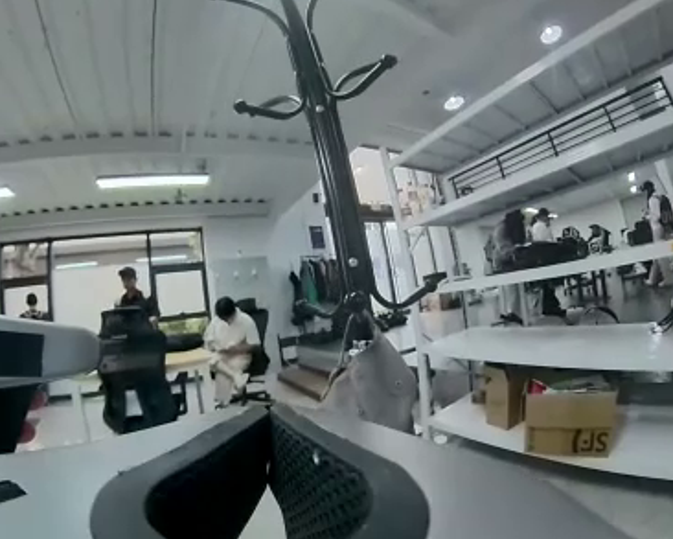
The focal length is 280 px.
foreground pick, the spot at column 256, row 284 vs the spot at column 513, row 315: the spot at column 513, row 315
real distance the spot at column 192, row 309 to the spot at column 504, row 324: 384 cm
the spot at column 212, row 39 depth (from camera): 142 cm
